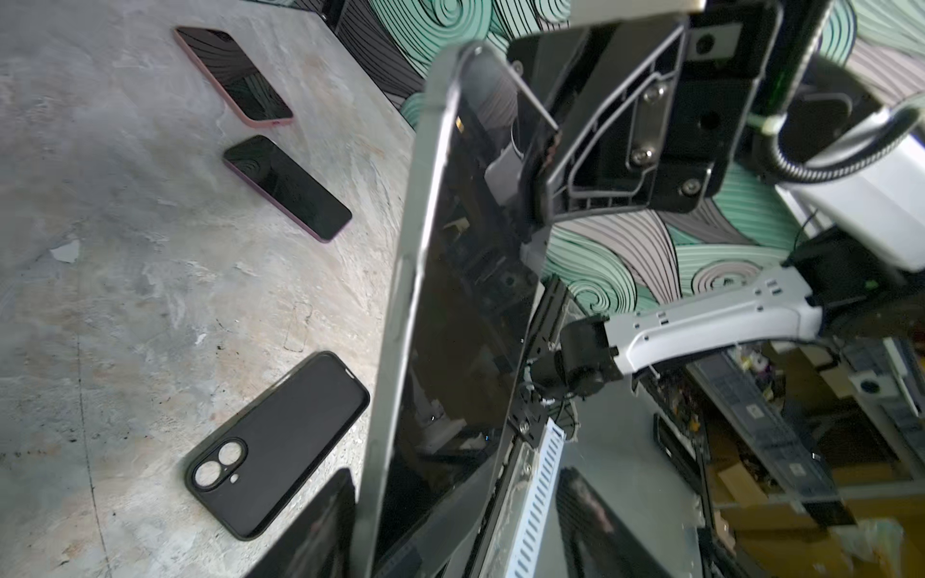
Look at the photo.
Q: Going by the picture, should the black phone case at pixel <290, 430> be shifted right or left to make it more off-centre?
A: left
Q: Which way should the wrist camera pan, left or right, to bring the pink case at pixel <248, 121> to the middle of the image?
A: left
